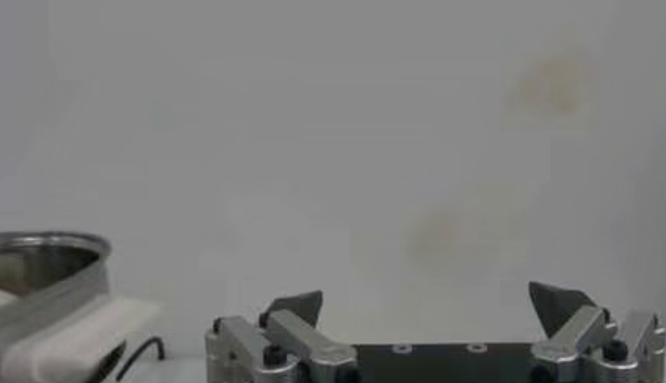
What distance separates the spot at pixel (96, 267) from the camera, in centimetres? roughly 37 centimetres
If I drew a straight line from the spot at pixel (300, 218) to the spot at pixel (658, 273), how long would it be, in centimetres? roughly 45 centimetres
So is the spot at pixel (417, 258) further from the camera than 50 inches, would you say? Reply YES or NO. NO
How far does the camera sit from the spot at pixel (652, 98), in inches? roughly 22 inches
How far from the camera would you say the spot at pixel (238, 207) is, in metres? roughly 0.66 metres
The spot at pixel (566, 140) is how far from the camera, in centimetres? roughly 58 centimetres
